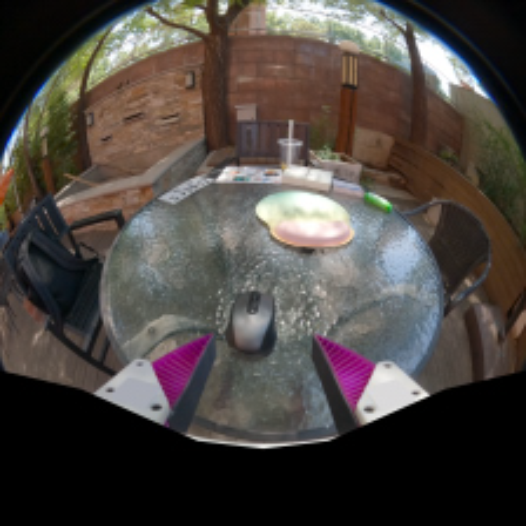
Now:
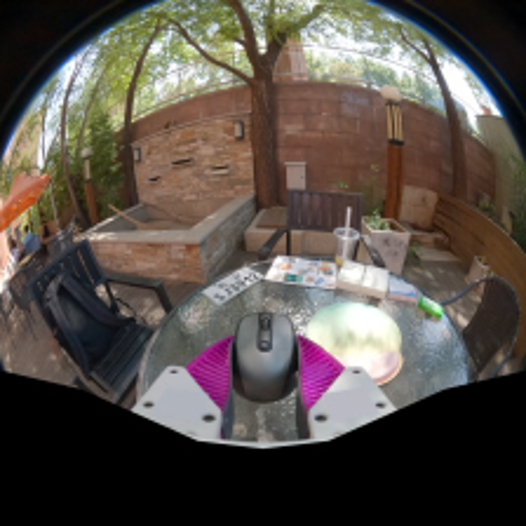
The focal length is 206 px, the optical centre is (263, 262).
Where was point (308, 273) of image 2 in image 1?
[256, 175]
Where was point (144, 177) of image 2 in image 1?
[96, 138]
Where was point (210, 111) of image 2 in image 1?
[162, 67]
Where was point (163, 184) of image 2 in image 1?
[114, 141]
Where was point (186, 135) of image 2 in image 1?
[137, 91]
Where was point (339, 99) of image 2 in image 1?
[295, 50]
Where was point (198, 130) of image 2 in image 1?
[149, 85]
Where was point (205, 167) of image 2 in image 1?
[155, 118]
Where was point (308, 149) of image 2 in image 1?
[259, 92]
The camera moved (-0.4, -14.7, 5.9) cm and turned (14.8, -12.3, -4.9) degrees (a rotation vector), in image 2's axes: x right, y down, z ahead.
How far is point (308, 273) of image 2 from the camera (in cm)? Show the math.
In image 1: (256, 175)
Lens distortion: too large to triangulate
Depth ≈ 62.8 cm
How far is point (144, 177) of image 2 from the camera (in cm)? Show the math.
In image 1: (96, 138)
Lens distortion: too large to triangulate
Depth ≈ 348.5 cm
